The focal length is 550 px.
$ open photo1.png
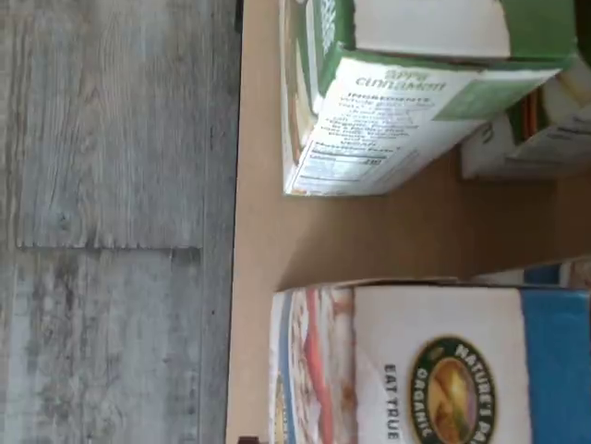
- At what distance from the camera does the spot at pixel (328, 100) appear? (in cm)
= 17.6
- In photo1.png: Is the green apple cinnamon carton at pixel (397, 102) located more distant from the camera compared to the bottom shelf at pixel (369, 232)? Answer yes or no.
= No.
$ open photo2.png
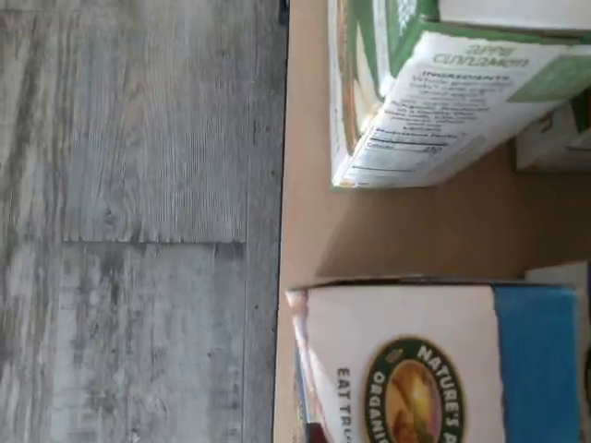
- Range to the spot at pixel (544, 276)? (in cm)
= 30.4
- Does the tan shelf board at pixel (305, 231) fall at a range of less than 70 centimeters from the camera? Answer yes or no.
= Yes.
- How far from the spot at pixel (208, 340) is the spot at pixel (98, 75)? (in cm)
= 21.7
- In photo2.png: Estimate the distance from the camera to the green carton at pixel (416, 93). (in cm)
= 17.6
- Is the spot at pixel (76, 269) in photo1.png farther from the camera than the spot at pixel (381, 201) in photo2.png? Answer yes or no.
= Yes.
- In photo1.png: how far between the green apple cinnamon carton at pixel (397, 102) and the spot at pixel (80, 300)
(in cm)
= 31.1
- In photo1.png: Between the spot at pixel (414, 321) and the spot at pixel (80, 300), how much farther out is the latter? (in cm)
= 26.9
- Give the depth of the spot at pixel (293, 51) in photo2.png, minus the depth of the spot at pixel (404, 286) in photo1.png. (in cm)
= 21.1
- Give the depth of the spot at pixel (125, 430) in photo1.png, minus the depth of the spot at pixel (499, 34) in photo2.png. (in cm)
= 25.5
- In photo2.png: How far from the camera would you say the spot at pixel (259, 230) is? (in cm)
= 41.2
